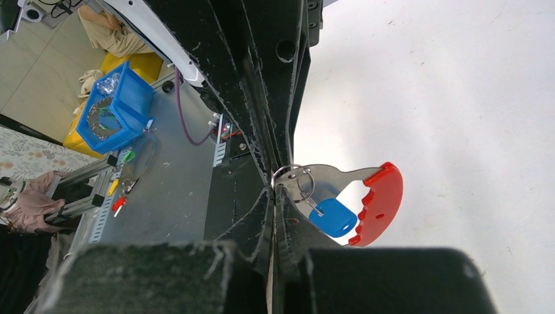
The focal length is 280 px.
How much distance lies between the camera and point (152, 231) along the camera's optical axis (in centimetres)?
58.8

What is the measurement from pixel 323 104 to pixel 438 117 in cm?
19.3

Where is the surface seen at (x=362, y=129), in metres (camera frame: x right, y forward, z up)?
(0.136, 0.450, 0.047)

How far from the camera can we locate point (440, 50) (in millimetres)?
450

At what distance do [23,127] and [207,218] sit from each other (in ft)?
8.171

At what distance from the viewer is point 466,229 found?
1.040ft

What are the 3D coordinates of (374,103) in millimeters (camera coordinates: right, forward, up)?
(159, 463, 93)

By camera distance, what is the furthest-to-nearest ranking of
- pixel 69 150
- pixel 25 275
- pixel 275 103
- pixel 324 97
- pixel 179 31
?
pixel 69 150, pixel 25 275, pixel 324 97, pixel 275 103, pixel 179 31

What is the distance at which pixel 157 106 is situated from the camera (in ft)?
2.790

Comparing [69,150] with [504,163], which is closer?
[504,163]

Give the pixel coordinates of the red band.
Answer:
(381, 199)

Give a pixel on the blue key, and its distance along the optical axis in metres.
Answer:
(333, 218), 0.167 metres

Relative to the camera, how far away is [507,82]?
14.66 inches

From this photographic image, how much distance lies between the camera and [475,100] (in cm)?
38.3

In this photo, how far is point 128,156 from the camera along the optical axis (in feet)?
2.590

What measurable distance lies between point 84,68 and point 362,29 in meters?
2.980

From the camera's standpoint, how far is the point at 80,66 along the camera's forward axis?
2.644 metres

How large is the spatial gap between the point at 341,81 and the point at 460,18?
0.210 m

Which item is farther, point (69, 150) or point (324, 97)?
point (69, 150)

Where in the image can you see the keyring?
(294, 175)
